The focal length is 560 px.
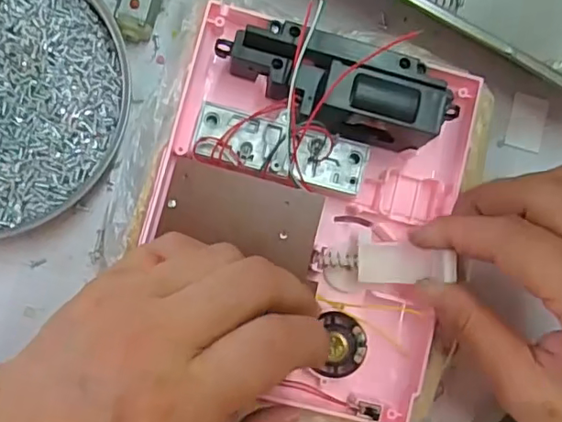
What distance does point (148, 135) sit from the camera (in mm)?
245

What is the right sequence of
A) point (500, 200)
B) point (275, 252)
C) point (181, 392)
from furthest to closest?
1. point (275, 252)
2. point (500, 200)
3. point (181, 392)

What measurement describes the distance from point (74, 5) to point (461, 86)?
0.18 m

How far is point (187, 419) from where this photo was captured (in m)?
0.17

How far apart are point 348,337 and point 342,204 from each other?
2.38 inches

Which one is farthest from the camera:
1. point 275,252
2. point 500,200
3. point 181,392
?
point 275,252

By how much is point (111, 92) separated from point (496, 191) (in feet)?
0.58

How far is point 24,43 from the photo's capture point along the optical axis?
0.856 ft

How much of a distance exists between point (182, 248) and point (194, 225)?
2.6cm

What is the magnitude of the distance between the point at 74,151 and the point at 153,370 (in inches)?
4.96

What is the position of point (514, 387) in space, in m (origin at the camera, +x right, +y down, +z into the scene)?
(0.084, 0.064, 0.202)

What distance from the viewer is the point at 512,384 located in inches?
7.96

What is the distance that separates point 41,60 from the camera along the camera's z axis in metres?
0.26

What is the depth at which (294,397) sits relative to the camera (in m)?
0.24

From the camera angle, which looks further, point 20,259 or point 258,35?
point 20,259

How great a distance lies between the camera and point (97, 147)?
0.26 metres

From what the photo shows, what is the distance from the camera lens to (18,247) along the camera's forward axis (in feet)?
0.87

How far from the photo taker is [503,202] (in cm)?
21.8

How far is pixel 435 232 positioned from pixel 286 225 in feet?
0.21

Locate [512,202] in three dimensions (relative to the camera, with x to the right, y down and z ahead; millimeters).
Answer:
(89, -3, 216)

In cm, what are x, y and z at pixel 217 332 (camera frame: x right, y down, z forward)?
(-2.1, 4.0, 18.5)

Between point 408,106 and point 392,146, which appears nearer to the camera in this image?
point 408,106

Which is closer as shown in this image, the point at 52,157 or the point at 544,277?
the point at 544,277
